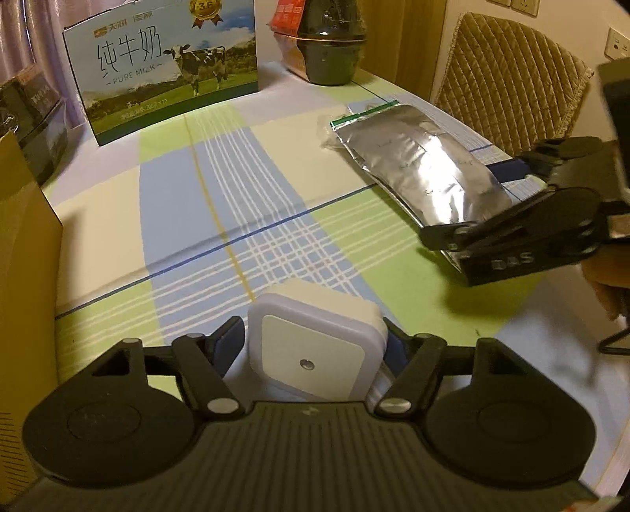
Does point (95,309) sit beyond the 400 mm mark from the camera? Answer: No.
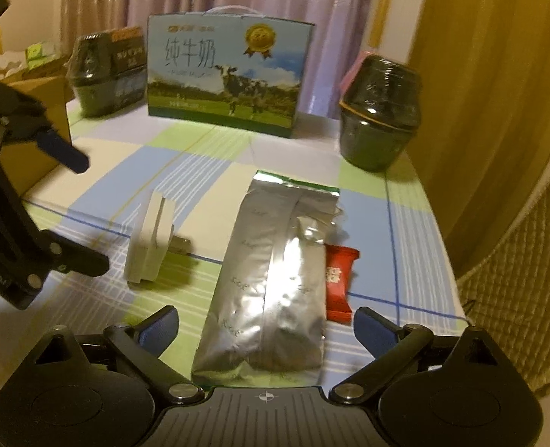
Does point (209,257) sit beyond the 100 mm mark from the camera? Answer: Yes.
